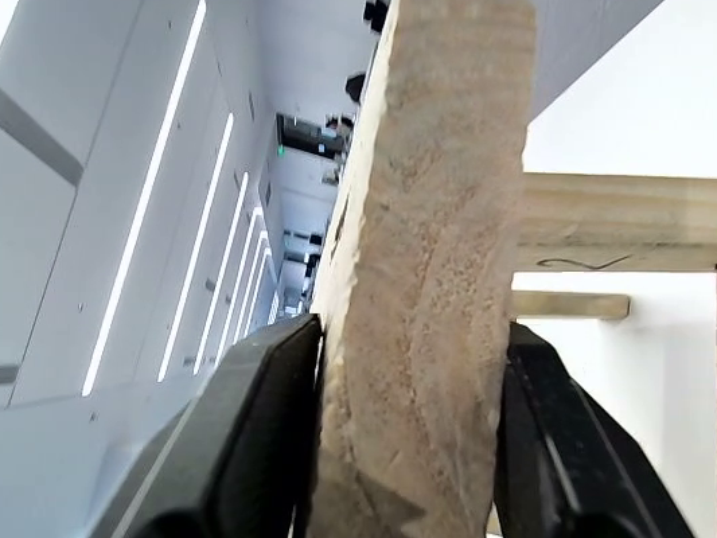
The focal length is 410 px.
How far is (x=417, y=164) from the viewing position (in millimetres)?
79

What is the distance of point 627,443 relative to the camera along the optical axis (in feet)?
0.177

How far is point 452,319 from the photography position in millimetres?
70

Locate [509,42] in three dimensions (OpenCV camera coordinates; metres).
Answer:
(0.033, -0.049, 0.091)

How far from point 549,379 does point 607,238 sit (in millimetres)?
59

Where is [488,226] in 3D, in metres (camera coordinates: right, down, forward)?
(0.024, -0.008, 0.076)

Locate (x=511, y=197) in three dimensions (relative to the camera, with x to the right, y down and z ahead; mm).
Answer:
(29, -14, 78)

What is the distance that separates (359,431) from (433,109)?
6.2 cm

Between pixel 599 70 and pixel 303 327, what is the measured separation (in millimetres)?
472

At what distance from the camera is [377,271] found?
0.072m

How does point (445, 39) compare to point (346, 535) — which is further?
point (445, 39)

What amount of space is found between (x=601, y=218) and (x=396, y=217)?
0.204ft

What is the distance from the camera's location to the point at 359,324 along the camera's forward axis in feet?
0.224

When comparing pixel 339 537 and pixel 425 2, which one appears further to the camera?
pixel 425 2

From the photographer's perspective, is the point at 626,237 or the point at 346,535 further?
the point at 626,237

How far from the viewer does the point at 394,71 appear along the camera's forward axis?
3.27 inches

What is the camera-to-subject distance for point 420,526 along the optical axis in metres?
0.061

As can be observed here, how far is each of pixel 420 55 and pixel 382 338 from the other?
57 millimetres

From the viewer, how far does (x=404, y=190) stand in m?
0.077

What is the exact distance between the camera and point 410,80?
83 mm
